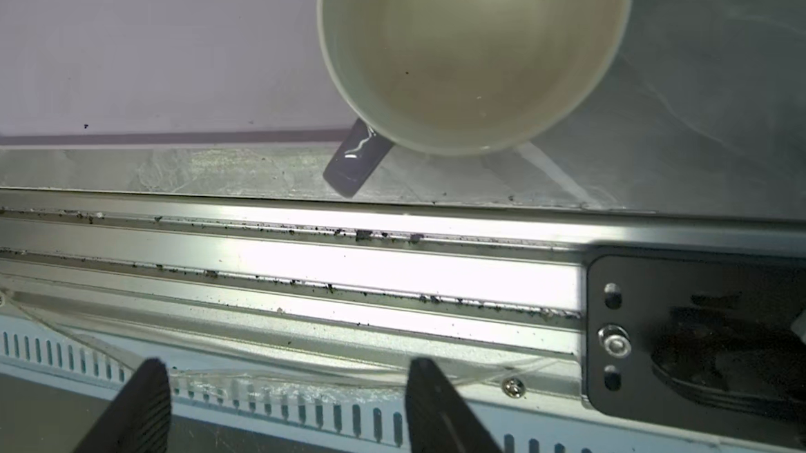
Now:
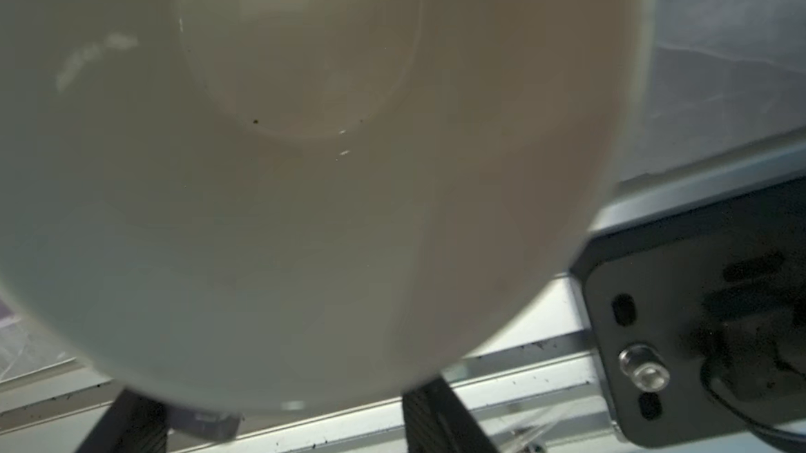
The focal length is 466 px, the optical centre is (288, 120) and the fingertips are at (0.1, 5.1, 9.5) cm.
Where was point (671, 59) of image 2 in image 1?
[691, 137]
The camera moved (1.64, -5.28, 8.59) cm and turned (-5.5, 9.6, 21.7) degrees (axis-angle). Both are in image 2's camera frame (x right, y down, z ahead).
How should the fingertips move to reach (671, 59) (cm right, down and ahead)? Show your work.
Same point in image 1: (691, 137)
Lens distortion: small
Corrected for the turn = (691, 137) rotated by (5.5, -9.6, -21.7) degrees = (550, -28)
Disparity in x = 550 - 671 = -121 px
Pixels from centre = 550 - 288 = 262 px
Depth = (focal length · move right - pixels from centre · move ahead) / disparity = (466 · 1.64 - 262 · 8.59) / (-121) = (764.24 - 2250.58) / (-121) = -1486.34 / (-121) = 12.3 cm
Right of the camera = (x - centre x) · depth / focal length = (671 - 288) · 12.3 / 466 = 10.1 cm
Down from the camera = (y - centre y) · depth / focal length = (59 - 120) · 12.3 / 466 = -1.6 cm
From the fingertips = (right, down, depth) - fingertips = (10.1, -1.6, 12.3) - (0.1, 5.1, 9.5) = (10.0, -6.7, 2.8) cm
If I closed now, would that point be between the fingertips? no
